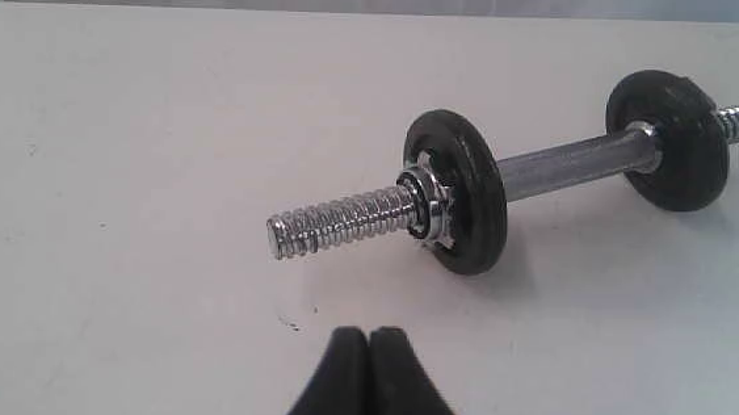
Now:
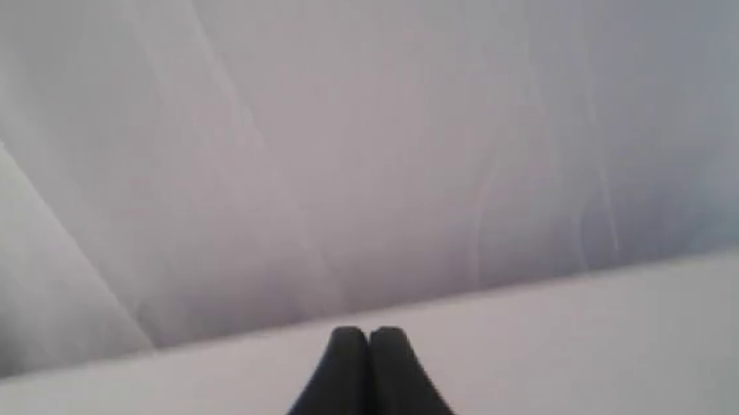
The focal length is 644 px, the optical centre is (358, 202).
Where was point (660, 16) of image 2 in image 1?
out of view
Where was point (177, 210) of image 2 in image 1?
out of view
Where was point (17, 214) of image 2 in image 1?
out of view
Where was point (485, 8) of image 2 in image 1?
out of view
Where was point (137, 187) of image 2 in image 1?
out of view
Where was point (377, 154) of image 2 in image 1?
out of view
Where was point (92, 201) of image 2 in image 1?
out of view
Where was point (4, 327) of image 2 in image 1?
out of view
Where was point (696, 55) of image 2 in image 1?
out of view
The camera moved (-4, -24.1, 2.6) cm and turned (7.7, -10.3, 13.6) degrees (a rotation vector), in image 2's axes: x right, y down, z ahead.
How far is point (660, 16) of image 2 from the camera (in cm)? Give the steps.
Same point in image 1: out of view, so can't triangulate
Depth by eye ≈ 54.0 cm
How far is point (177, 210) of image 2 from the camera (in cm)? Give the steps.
Same point in image 1: out of view, so can't triangulate
Depth by eye ≈ 67.8 cm
